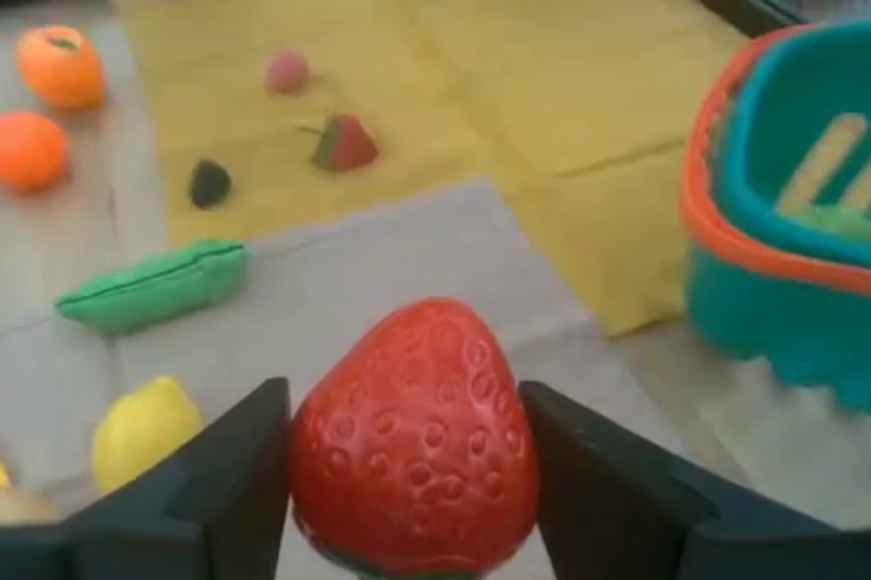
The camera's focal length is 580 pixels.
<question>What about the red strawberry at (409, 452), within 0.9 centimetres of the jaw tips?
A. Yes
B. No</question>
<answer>B.</answer>
